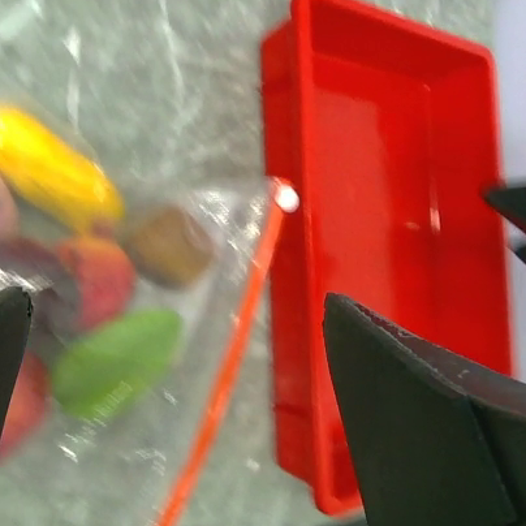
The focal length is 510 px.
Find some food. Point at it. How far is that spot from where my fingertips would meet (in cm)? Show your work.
Where the fingertips would meet: at (175, 302), depth ≈ 14.9 cm
Food: at (39, 166), depth ≈ 32.9 cm
Ahead = object depth − fingertip depth = 32.9 − 14.9 = 18.0 cm
Right of the fingertips ≈ -9.5 cm
Down from the fingertips ≈ -6.7 cm
Distance = √(ahead² + right² + down²) = √(18.0² + (-9.5)² + (-6.7)²) = 21.4 cm
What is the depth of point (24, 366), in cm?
29.5
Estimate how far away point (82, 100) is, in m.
0.395
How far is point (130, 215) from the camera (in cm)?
37.6
